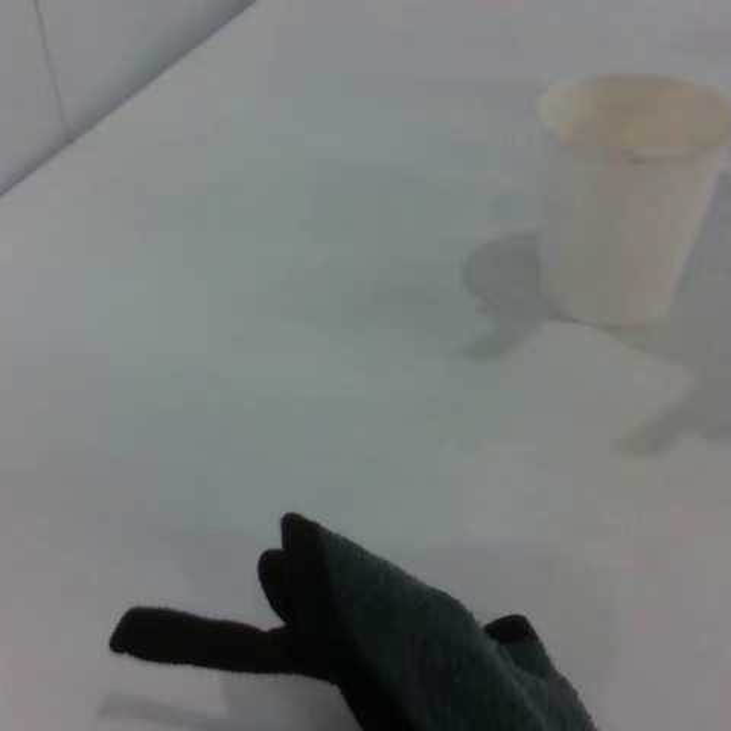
Q1. Longest side of the white paper cup — how long?
A1. 3.8 inches

Q2. Compute the depth of the white paper cup in camera coordinates.
A2. 12.7 inches

